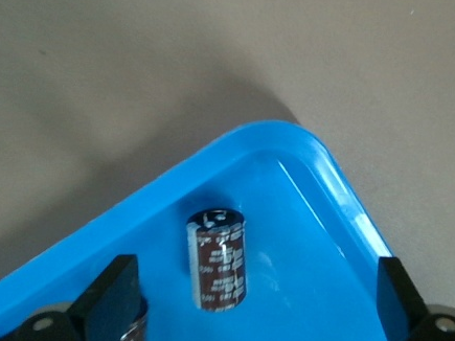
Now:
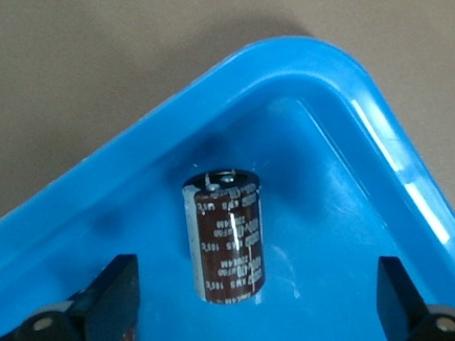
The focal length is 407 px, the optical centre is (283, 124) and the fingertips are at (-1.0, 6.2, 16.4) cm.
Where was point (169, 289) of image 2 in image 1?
[172, 299]
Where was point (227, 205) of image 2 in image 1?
[220, 239]
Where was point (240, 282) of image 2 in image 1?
[227, 296]
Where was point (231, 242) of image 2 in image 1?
[222, 266]
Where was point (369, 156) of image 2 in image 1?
[327, 205]
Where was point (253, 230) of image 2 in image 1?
[238, 257]
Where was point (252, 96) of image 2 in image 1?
[241, 160]
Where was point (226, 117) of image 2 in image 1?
[221, 174]
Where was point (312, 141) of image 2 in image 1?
[286, 190]
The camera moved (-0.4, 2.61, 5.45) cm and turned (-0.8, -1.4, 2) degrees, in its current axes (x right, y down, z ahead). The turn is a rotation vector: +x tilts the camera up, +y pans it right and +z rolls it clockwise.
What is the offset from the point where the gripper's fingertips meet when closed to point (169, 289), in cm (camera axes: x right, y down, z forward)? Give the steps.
In image 1: (172, 299)
Lens distortion: small
Without the rotation = (172, 299) rotated by (0.8, 1.4, -2) degrees = (189, 295)
Disparity in x = 189 - 169 = 20 px
Pixels from centre = 189 - 283 = -94 px
Depth = (focal length * move right - pixels from centre * move ahead) / disparity = (407 * (-0.4) - (-94) * 5.45) / 20 = (-162.8 - (-512.3)) / 20 = 349.5 / 20 = 17.5 cm
Right of the camera = (x - centre x) * depth / focal length = (169 - 283) * 17.5 / 407 = -4.9 cm
Down from the camera = (y - centre y) * depth / focal length = (289 - 124) * 17.5 / 407 = 7.1 cm
Offset = (right, down, depth) - fingertips = (-4.9, 7.1, 17.5) - (-1.0, 6.2, 16.4) = (-3.9, 0.9, 1.1) cm
Would the fingertips close on that exact spot? maybe
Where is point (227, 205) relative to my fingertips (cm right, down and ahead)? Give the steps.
In image 1: (220, 239)
Lens distortion: small
Without the rotation = (220, 239) rotated by (0.8, 1.4, -2) degrees = (234, 234)
Disparity in y = 234 - 205 = 29 px
Pixels from centre = 234 - 124 = 110 px
Depth = (focal length * move down - pixels from centre * move ahead) / disparity = (407 * 2.61 - 110 * 5.45) / 29 = (1062.27 - 599.5) / 29 = 462.77 / 29 = 16.0 cm
Right of the camera = (x - centre x) * depth / focal length = (227 - 283) * 16.0 / 407 = -2.2 cm
Down from the camera = (y - centre y) * depth / focal length = (205 - 124) * 16.0 / 407 = 3.2 cm
Offset = (right, down, depth) - fingertips = (-2.2, 3.2, 16.0) - (-1.0, 6.2, 16.4) = (-1.2, -3.0, -0.4) cm
Would the fingertips close on that exact spot? no
